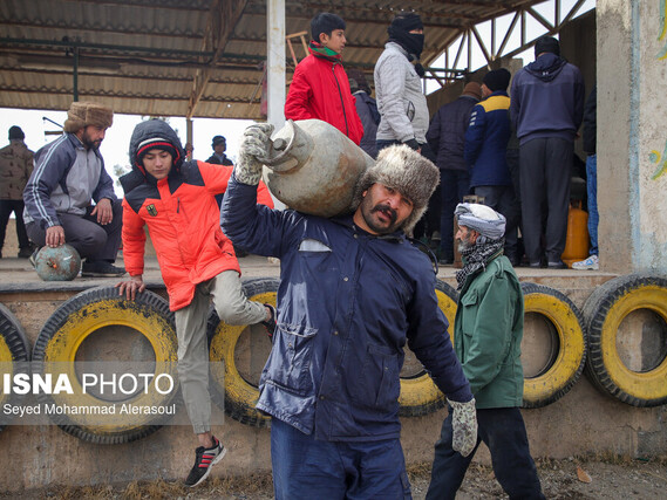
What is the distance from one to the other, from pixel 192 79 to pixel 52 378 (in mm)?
11007

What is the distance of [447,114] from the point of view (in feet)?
21.6

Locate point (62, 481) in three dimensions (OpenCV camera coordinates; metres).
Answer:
(-1.91, 1.64, 4.03)

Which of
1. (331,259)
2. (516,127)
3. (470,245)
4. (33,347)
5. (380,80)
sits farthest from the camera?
(516,127)

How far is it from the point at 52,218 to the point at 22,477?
1846 mm

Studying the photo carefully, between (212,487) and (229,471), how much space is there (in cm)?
17

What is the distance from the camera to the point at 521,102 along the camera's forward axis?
5.79 m

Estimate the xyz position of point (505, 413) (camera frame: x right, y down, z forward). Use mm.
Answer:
(932, 887, 3077)

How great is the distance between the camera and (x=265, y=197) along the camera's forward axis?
330 centimetres

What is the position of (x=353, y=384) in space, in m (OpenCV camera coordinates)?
(0.08, 0.52, 2.19)

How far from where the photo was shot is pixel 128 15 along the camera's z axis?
10551mm

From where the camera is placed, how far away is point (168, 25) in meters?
11.0

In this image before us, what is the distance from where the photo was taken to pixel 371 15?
11.1 meters

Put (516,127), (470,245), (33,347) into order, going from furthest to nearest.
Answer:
1. (516,127)
2. (33,347)
3. (470,245)

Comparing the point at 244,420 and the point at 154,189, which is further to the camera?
the point at 244,420

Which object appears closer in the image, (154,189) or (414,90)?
(154,189)

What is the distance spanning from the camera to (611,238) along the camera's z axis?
538cm

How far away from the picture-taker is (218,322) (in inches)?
160

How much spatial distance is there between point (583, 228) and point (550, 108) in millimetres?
1323

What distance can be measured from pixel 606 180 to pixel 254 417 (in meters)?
3.90

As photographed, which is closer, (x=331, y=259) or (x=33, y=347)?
(x=331, y=259)

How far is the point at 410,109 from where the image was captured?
505 centimetres

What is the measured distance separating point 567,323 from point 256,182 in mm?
3419
